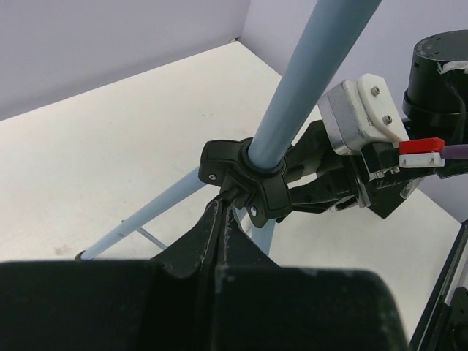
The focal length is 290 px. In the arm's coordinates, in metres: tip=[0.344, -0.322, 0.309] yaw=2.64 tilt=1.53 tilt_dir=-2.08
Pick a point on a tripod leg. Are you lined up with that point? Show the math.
Tripod leg: at (262, 235)
Where the gripper would land if it went straight down: (173, 319)
Offset right in the image ≈ 0.029 m
Offset up in the image ≈ 0.000 m
Image right, in the arm's axes = (cos(yaw), sin(yaw)) = (cos(2.64), sin(2.64)) = (-0.877, 0.481)
Image up, in the arm's axes = (-sin(yaw), cos(yaw)) = (-0.481, -0.877)
Move = offset right × image right + offset up × image up = 0.029 × (-0.877, 0.481) + 0.000 × (-0.481, -0.877) = (-0.025, 0.014) m
New position = tip + move = (0.344, -0.322) + (-0.025, 0.014) = (0.319, -0.308) m
Length of the move = √((-0.025)² + 0.014²) = 0.029 m
Lined up (within 0.02 m)? 0.029 ≥ 0.02, so no
